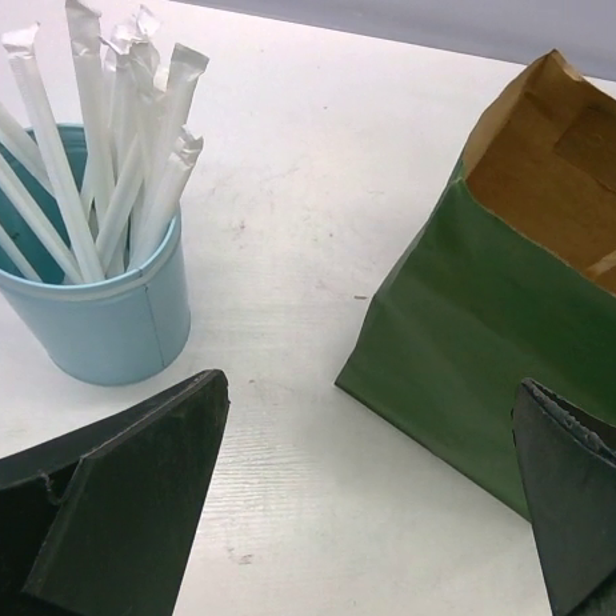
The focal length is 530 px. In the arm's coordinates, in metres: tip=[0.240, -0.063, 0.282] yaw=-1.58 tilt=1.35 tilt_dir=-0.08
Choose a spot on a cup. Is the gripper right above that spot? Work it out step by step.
Cup: pixel (116, 330)
Spot straight below the gripper: (273, 505)
Offset right in the image ≈ -0.110 m
Offset up in the image ≈ 0.081 m
Image right, in the arm's axes = (cos(yaw), sin(yaw)) = (cos(-1.58), sin(-1.58)) = (-0.009, -1.000)
Image up, in the arm's axes = (-sin(yaw), cos(yaw)) = (1.000, -0.009)
Move = offset right * image right + offset up * image up = -0.110 * (-0.009, -1.000) + 0.081 * (1.000, -0.009) = (0.082, 0.109) m
Target = tip + move = (0.240, -0.063) + (0.082, 0.109) = (0.322, 0.046) m
Distance to move = sqrt(0.082^2 + 0.109^2) = 0.136 m
Lined up (within 0.02 m)? 0.136 >= 0.02, so no
